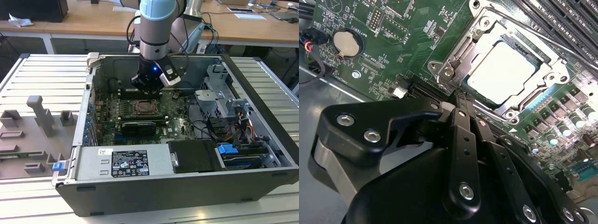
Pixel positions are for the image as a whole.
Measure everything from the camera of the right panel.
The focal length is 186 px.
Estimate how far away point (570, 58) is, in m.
0.143
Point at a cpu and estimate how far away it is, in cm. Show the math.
Position in the image: (508, 70)
Edge pixels: (485, 96), (519, 53)
Apparent size = √((519 - 485)² + (96 - 53)²) = 55 px
Physical size ≈ 4.3 cm
Depth = focal length · physical size / apparent size = 186 · 4.3 / 55 = 14.5 cm
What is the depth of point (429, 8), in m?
0.131
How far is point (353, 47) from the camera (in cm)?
14.5
